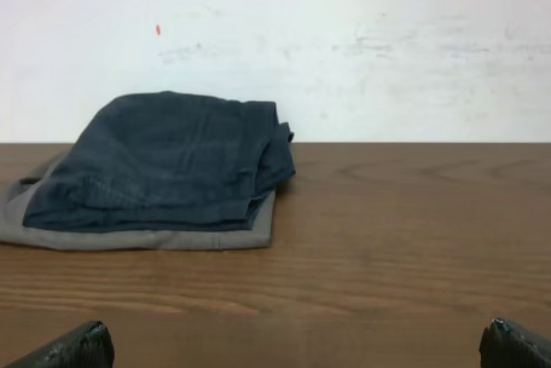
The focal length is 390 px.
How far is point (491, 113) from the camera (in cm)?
59.0
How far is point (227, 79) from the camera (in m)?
0.56
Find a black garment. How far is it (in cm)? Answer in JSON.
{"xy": [177, 162], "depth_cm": 45.2}
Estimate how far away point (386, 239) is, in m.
0.41
